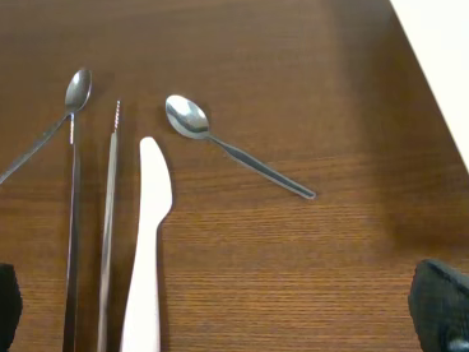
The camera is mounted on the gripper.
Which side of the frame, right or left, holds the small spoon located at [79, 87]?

left

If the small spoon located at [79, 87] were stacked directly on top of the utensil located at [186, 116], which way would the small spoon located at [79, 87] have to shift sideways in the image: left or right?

right

